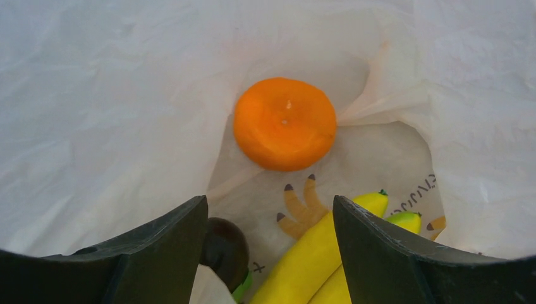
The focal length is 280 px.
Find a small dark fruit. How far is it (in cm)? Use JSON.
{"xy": [225, 250], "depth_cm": 19.3}
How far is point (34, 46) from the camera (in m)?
0.308
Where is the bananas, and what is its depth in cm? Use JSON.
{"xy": [316, 259], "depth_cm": 20.5}
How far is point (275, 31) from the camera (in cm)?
28.7
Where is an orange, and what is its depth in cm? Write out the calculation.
Pixel: (285, 132)
Edge pixels: (233, 117), (336, 132)
Apparent size = sqrt((336 - 233)^2 + (132 - 117)^2) = 104 px
Real size: about 9.6 cm
Depth = focal length * real size / apparent size = 280 * 9.6 / 104 = 25.8 cm
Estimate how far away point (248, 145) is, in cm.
25.0
